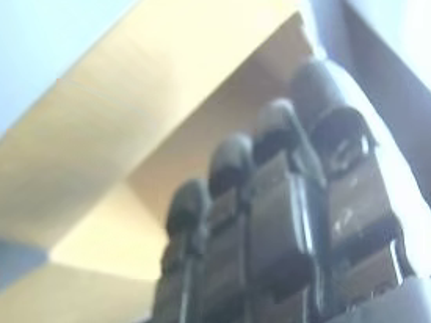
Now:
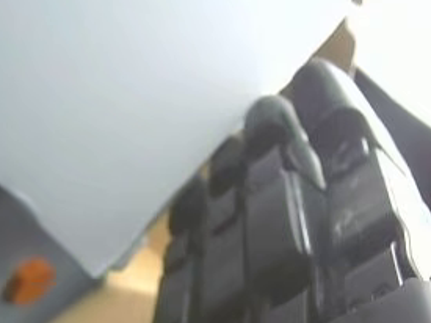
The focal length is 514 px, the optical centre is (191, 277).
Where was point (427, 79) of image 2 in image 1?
out of view
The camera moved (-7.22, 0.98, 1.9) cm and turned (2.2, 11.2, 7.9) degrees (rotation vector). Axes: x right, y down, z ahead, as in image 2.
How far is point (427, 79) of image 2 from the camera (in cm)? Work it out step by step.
In image 1: out of view, so can't triangulate
Depth: about 43.4 cm
